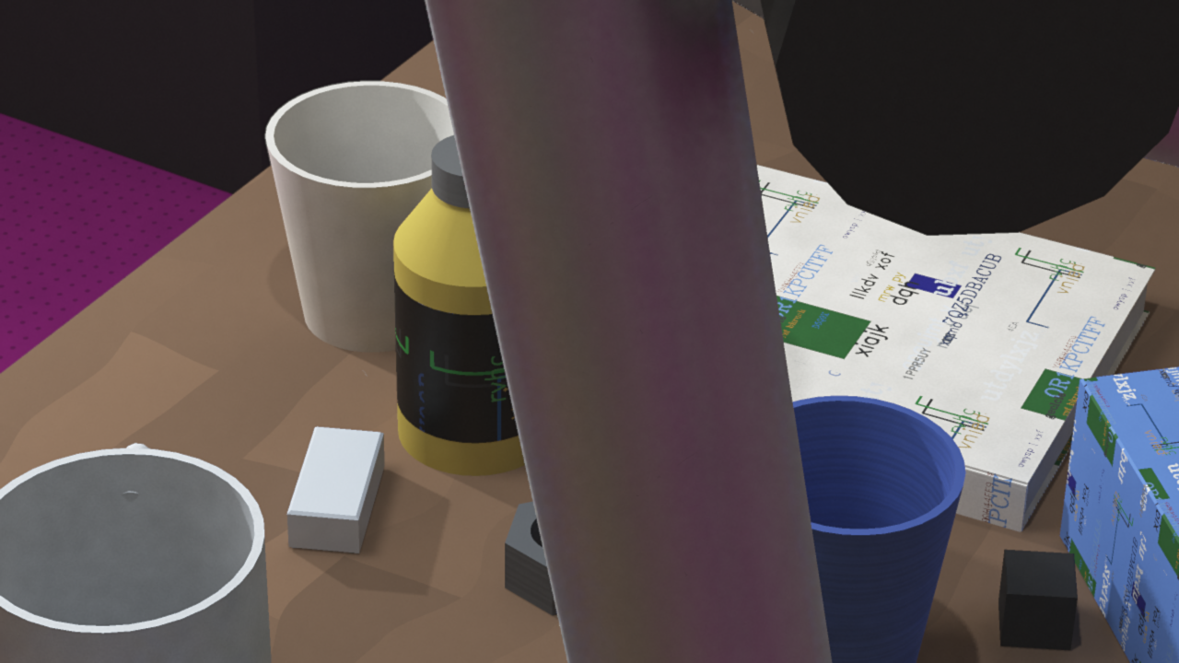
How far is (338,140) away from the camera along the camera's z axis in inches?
48.39

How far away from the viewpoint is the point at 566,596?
0.711m

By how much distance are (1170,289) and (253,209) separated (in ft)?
1.226

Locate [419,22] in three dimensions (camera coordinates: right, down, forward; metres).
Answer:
(-0.164, -0.299, 3.057)

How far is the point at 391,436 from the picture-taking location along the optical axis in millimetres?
1173

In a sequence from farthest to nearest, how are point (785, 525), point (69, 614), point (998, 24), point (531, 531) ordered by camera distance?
point (531, 531), point (69, 614), point (785, 525), point (998, 24)

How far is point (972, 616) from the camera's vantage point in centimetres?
109.3

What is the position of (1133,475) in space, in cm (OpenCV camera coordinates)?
(18.1, 4.8, 105.0)

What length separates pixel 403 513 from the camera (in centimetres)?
113.6

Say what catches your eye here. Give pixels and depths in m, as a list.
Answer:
- mug (132, 563): 1.025 m
- cup (350, 215): 1.171 m

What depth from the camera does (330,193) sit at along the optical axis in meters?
1.166

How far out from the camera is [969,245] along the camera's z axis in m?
1.247

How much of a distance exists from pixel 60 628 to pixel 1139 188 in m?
0.572

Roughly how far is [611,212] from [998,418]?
54.1 cm

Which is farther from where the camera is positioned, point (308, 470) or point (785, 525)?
point (308, 470)

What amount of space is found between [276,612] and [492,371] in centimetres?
11.7

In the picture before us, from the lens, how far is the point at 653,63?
0.618m
